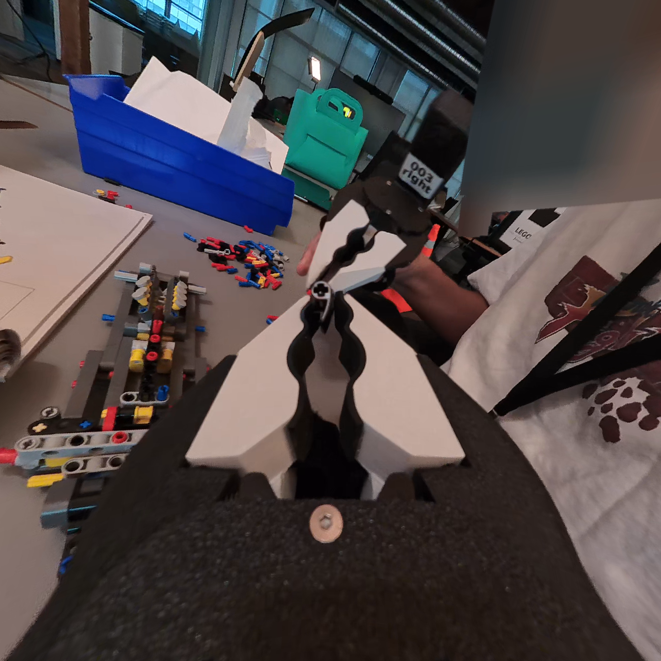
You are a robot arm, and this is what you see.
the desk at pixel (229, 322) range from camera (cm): 27.9
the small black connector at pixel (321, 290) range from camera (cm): 12.7
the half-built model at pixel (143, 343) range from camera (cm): 18.3
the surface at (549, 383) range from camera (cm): 22.8
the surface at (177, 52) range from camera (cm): 465.3
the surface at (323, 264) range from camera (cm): 20.6
